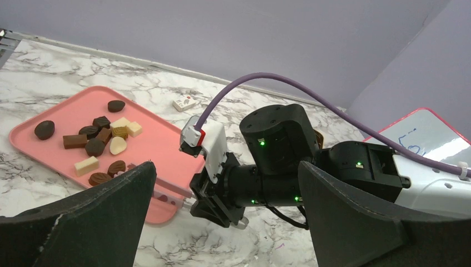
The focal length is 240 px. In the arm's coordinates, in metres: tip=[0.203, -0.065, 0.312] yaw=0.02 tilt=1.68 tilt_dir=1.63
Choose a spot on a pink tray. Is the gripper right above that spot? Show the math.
Pink tray: at (154, 146)
Going straight down, the gripper lands: below the image
Gap right in the image ≈ -0.054 m
Gap up in the image ≈ 0.262 m
Image right, in the arm's axes = (cos(yaw), sin(yaw)) = (cos(0.02), sin(0.02)) = (1.000, 0.020)
Image up, in the arm's axes = (-sin(yaw), cos(yaw)) = (-0.020, 1.000)
Move = gap right × image right + gap up × image up = -0.054 × (1.000, 0.020) + 0.262 × (-0.020, 1.000) = (-0.059, 0.261) m
Target = tip + move = (0.203, -0.065) + (-0.059, 0.261) = (0.144, 0.196) m
Distance to move = √((-0.059)² + 0.261²) = 0.268 m
Lined up (within 0.02 m)? 0.268 ≥ 0.02, so no
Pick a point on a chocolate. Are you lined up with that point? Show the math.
Chocolate: at (44, 129)
Going straight down, the gripper lands: below the image
Gap right in the image ≈ -0.236 m
Gap up in the image ≈ 0.217 m
Image right, in the arm's axes = (cos(yaw), sin(yaw)) = (cos(0.02), sin(0.02)) = (1.000, 0.020)
Image up, in the arm's axes = (-sin(yaw), cos(yaw)) = (-0.020, 1.000)
Move = gap right × image right + gap up × image up = -0.236 × (1.000, 0.020) + 0.217 × (-0.020, 1.000) = (-0.240, 0.212) m
Target = tip + move = (0.203, -0.065) + (-0.240, 0.212) = (-0.037, 0.147) m
Distance to move = √((-0.240)² + 0.212²) = 0.320 m
Lined up (within 0.02 m)? 0.320 ≥ 0.02, so no
